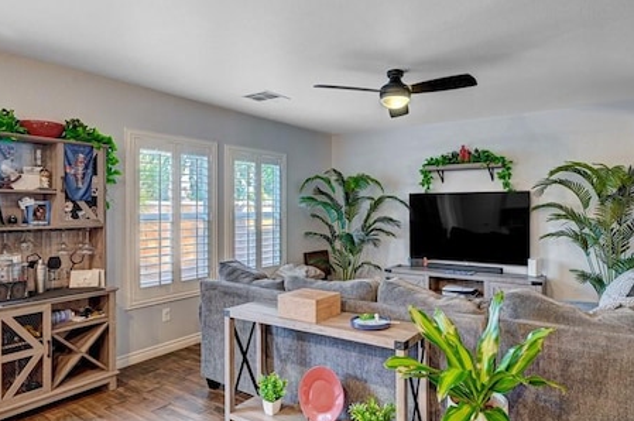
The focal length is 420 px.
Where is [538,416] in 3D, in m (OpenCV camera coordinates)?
(1.05, 0.97, 1.91)

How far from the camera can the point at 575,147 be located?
4.52 metres

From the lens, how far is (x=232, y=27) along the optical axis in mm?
2672

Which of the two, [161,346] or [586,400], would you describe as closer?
[586,400]

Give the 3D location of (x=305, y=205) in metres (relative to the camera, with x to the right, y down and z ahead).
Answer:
(-0.14, -0.07, 6.04)

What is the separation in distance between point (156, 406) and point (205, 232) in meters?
1.88

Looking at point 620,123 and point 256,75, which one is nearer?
point 256,75

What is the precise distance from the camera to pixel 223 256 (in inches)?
189

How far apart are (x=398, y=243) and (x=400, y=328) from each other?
3842 millimetres

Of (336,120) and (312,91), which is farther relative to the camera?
(336,120)

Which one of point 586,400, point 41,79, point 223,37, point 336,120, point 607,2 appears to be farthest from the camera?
point 336,120

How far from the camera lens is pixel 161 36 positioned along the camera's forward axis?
9.29 feet

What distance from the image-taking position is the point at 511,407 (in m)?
1.97

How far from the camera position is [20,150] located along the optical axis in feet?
10.8

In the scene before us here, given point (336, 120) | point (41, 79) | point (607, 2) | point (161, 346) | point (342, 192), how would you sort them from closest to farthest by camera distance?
point (607, 2), point (41, 79), point (161, 346), point (336, 120), point (342, 192)

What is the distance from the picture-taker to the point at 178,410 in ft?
9.98

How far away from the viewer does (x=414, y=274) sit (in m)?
5.25

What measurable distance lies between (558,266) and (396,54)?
128 inches

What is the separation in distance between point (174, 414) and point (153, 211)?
188 centimetres

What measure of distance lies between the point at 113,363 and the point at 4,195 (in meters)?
1.46

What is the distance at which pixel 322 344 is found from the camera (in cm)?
257

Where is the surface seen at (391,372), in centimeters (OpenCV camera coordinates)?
(42, 90, 231)

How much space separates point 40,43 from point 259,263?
3.11 m
